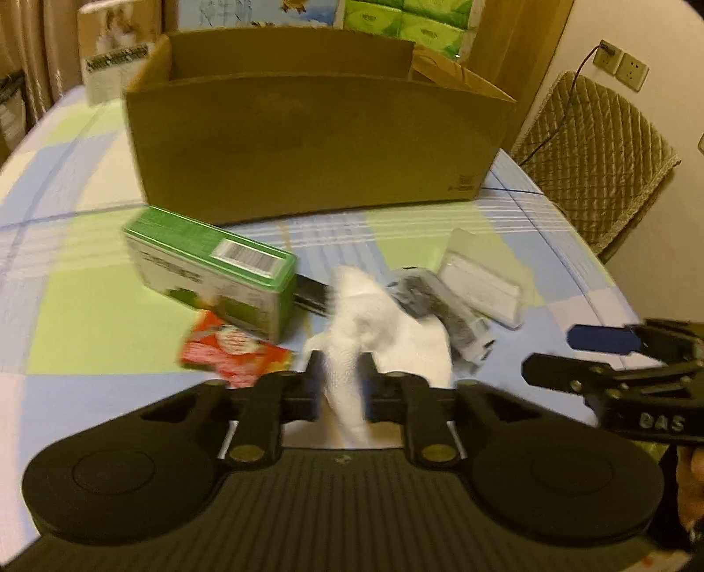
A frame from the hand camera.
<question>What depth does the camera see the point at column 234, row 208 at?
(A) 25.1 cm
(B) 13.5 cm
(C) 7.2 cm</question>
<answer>A</answer>
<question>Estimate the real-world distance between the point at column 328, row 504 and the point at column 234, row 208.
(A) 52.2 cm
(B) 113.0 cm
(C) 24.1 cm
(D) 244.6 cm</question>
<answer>C</answer>
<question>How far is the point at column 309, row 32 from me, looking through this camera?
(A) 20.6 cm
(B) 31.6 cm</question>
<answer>B</answer>
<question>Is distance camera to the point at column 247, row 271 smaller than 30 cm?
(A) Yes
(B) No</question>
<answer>A</answer>
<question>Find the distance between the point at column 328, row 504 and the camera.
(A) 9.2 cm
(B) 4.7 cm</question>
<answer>B</answer>
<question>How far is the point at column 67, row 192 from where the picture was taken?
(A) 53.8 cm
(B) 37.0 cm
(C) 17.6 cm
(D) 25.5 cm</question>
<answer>D</answer>
